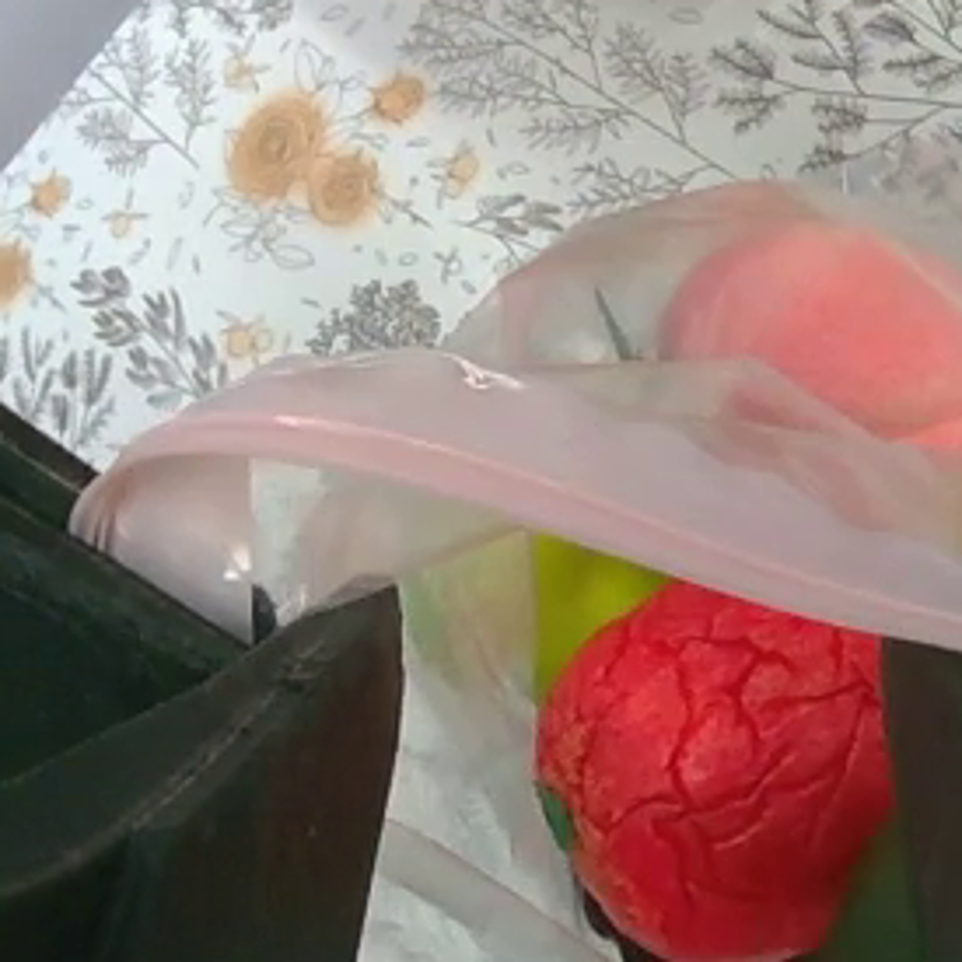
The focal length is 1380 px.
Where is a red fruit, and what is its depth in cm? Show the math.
Location: (708, 739)
Endpoints: (539, 733), (875, 828)
Apparent span = √((875 - 539)² + (828 - 733)²) = 349 px
True span ≈ 5.5 cm
Distance from the camera = focal length × true span / apparent span = 1380 × 5.5 / 349 = 21.7 cm
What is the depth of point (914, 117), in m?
0.41
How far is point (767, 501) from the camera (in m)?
0.12
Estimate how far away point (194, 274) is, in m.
0.52
